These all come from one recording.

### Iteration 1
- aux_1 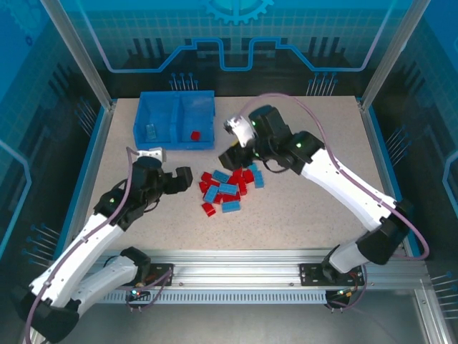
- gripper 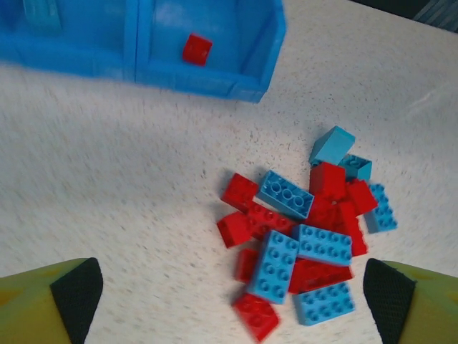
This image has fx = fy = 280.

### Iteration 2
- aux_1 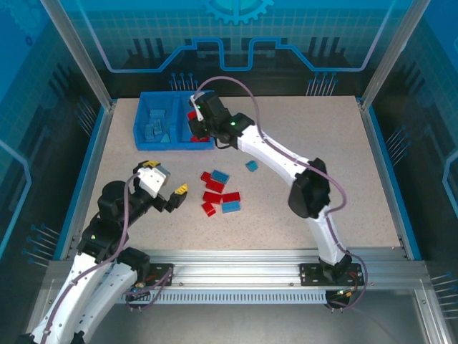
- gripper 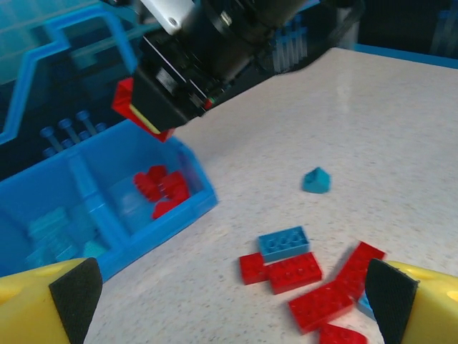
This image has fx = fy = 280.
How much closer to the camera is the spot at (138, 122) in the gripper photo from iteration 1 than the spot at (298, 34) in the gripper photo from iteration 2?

46.5 cm

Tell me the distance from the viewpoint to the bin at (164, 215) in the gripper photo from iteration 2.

approximately 40.6 cm

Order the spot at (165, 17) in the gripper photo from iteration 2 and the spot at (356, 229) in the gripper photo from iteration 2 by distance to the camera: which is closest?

the spot at (165, 17) in the gripper photo from iteration 2

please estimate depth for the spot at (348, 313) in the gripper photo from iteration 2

approximately 31.0 cm

